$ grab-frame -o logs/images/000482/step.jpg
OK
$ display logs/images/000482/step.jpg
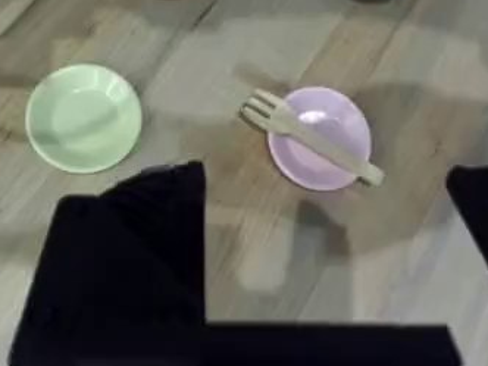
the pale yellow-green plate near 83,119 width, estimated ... 8 cm.
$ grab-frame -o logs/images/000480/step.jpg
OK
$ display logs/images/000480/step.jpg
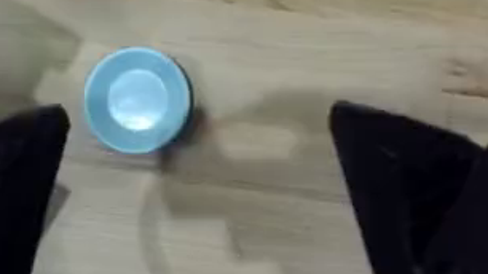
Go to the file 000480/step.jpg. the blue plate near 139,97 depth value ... 43 cm.
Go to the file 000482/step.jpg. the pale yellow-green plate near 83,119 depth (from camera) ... 38 cm.
